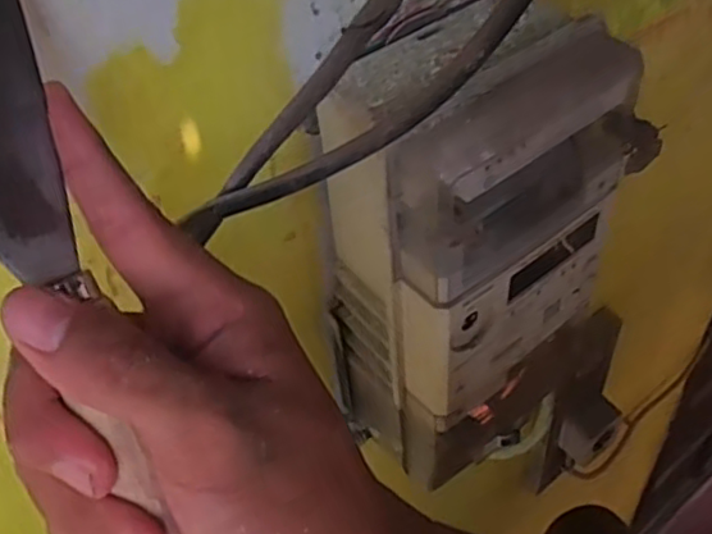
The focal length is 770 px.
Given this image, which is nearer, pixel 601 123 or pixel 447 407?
pixel 601 123

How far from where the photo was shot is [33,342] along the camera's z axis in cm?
19.9

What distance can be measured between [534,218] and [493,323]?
0.06 metres

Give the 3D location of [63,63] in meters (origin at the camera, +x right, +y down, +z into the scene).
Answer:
(-0.099, -0.069, 0.273)

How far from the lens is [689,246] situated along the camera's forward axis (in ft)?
2.93

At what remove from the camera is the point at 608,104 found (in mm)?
333

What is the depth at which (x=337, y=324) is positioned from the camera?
447 millimetres

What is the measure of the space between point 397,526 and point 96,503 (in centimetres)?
9.4

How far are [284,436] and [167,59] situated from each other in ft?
0.52

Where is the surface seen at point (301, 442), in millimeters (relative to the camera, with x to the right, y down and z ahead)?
(-14, 47, 212)

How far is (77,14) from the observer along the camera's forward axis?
0.875 ft

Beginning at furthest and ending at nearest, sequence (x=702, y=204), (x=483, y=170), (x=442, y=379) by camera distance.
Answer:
(x=702, y=204) > (x=442, y=379) > (x=483, y=170)

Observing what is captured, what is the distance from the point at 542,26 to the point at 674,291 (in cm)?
69.2

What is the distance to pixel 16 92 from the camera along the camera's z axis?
222mm

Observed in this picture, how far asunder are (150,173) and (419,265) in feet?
0.39

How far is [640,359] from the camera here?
100.1cm

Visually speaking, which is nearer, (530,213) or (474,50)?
(474,50)

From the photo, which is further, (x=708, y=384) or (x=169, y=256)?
(x=708, y=384)

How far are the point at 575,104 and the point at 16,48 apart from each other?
0.21 meters

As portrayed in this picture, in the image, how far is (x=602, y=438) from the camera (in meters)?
0.81

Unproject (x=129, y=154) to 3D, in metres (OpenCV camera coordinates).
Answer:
(-0.087, -0.044, 0.310)

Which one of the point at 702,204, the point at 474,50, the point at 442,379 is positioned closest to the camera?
the point at 474,50

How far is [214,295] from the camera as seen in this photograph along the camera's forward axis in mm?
228
